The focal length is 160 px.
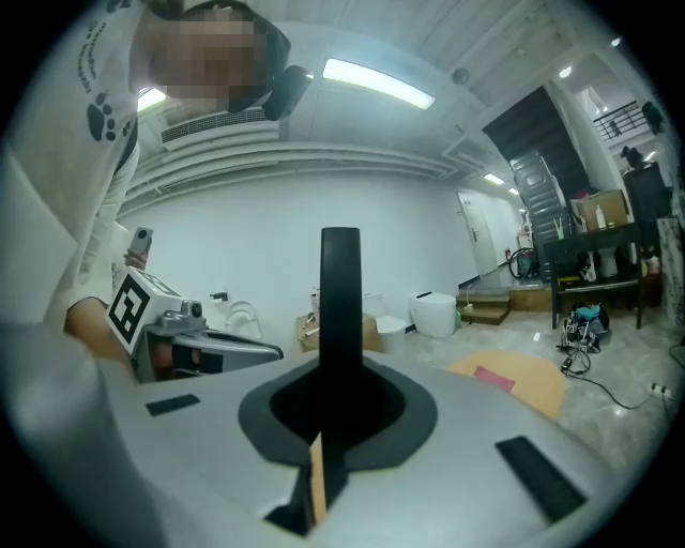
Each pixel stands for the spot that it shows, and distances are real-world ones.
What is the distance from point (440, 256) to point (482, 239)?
1.722 meters

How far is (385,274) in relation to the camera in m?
2.077

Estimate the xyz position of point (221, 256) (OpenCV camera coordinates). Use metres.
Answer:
(-1.354, -0.182, 1.565)

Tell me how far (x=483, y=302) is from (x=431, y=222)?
4.914ft

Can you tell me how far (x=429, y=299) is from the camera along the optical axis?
185.8 centimetres

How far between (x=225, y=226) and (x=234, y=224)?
11.9 centimetres

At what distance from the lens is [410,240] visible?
226.8 cm

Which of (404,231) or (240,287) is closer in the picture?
(240,287)

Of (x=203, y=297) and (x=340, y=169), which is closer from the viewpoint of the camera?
(x=203, y=297)

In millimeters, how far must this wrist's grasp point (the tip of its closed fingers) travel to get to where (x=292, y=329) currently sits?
1774

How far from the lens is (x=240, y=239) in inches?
64.69

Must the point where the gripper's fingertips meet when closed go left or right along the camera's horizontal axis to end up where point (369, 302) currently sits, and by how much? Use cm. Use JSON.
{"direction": "right", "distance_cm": 31.9}

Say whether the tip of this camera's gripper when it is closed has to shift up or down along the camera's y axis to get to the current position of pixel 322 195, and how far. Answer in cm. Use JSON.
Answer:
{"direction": "up", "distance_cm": 104.9}

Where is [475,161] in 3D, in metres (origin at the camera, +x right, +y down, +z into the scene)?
(2.502, -2.088, 2.142)

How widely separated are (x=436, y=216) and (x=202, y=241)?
11.381 feet

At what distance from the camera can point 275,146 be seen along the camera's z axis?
140.2 centimetres

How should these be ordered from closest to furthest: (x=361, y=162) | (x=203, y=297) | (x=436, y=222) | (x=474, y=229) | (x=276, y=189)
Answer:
(x=203, y=297) < (x=276, y=189) < (x=361, y=162) < (x=436, y=222) < (x=474, y=229)

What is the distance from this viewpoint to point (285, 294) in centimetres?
171.8

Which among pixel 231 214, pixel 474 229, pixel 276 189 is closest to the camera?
pixel 231 214

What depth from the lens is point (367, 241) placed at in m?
2.055

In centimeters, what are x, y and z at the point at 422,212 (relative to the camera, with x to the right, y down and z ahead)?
(132.9, -99.6, 242.7)

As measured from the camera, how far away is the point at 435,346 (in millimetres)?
1535

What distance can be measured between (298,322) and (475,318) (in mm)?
2165

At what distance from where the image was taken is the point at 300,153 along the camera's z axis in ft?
5.339

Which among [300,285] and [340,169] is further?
[340,169]

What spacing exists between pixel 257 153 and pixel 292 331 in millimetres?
2055

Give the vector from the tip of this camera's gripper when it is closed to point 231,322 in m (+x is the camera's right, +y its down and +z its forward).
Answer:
(-1.040, 0.424, 1.224)
